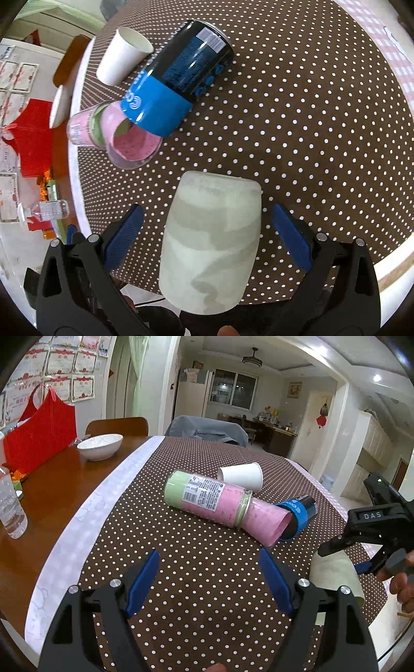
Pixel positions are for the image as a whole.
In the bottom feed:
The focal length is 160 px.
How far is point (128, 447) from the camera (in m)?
0.500
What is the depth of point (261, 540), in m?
0.223
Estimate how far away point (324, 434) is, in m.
2.312
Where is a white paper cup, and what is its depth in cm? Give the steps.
Location: (241, 477)
Endpoints: (223, 466), (262, 480)
Size in the image = √((262 − 223)² + (480 − 466)²) = 41 px
True size ≈ 8.9 cm
Distance from the camera = focal length × true size ÷ size in the image = 160 × 8.9 ÷ 41 = 34.7 cm
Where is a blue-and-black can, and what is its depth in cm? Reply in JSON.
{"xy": [297, 517], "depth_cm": 22.1}
